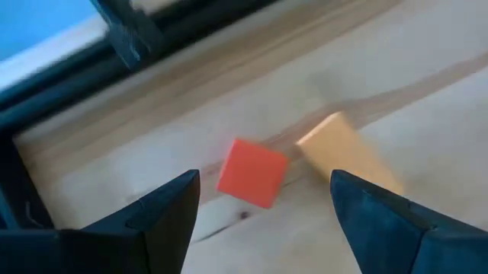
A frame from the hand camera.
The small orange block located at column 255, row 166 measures 3.5 centimeters across.
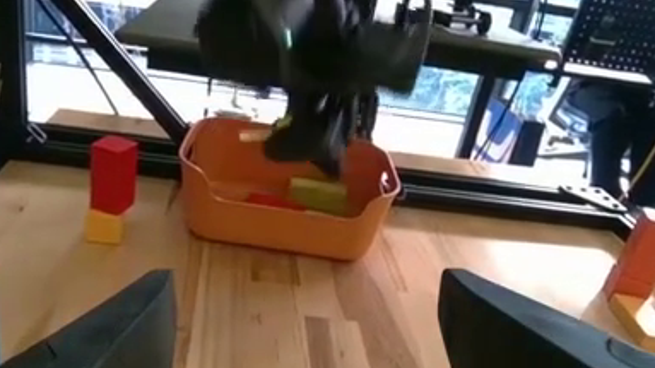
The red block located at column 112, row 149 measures 3.7 centimeters across.
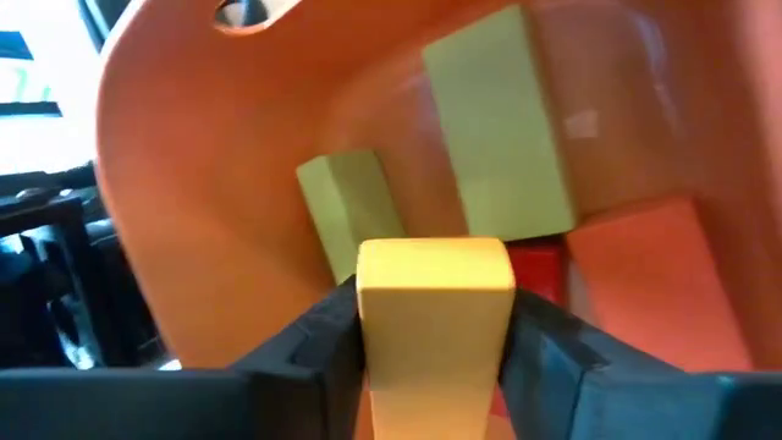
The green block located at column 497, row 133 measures 2.9 centimeters across.
